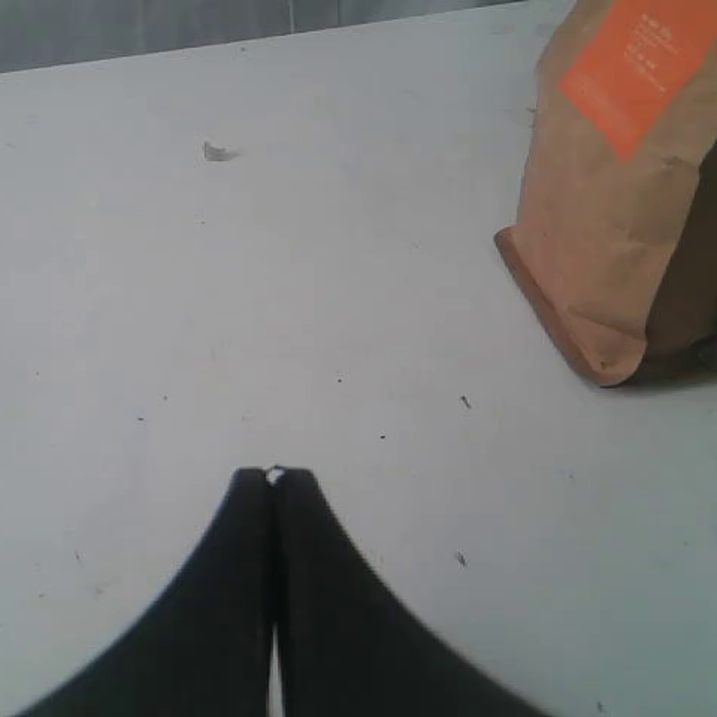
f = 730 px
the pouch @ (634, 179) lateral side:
right
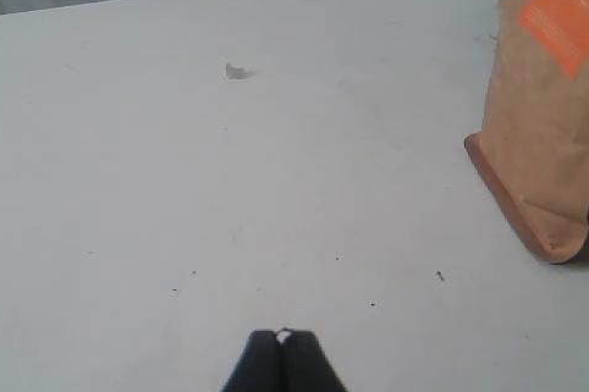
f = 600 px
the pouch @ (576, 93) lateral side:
right
